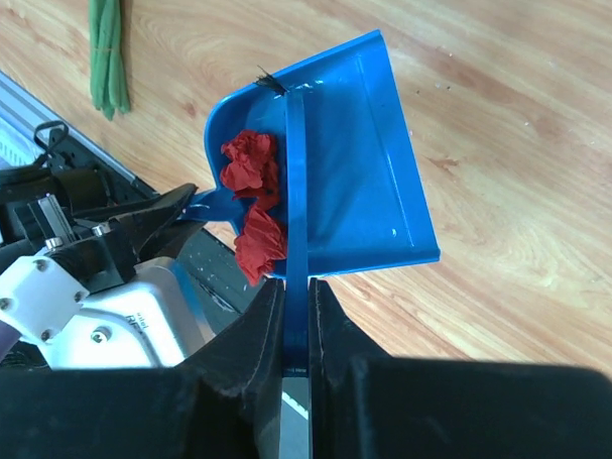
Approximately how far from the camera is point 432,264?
0.377 meters

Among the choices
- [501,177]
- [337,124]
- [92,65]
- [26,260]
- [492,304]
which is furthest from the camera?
[92,65]

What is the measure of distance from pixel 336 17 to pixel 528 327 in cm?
29.6

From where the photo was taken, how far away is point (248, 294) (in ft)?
1.604

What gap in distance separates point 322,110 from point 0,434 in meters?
0.216

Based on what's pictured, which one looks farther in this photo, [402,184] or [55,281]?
[402,184]

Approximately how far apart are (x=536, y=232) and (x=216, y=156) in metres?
0.244

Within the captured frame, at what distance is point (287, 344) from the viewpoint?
105mm

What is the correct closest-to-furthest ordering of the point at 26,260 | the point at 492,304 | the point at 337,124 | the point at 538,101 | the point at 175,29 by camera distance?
the point at 26,260 < the point at 337,124 < the point at 538,101 < the point at 492,304 < the point at 175,29

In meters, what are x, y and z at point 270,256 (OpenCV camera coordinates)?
(-0.020, 0.016, 0.249)

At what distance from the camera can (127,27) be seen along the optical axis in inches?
17.88

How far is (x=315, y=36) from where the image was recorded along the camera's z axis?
36.3cm

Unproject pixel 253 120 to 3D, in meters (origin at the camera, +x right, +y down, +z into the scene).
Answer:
(-0.030, -0.062, 0.248)

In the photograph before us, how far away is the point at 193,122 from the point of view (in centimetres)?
45.3

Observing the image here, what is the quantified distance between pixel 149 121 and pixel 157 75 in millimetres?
54

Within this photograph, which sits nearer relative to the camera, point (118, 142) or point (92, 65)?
point (92, 65)

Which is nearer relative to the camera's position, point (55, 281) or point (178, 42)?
point (55, 281)

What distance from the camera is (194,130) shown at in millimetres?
456

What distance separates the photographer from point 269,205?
0.255m

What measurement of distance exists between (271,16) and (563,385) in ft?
1.307

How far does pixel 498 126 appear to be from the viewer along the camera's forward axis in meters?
0.320

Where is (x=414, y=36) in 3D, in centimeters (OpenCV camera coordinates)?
(8.2, -14.5, 32.7)

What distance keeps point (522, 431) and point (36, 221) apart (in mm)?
189
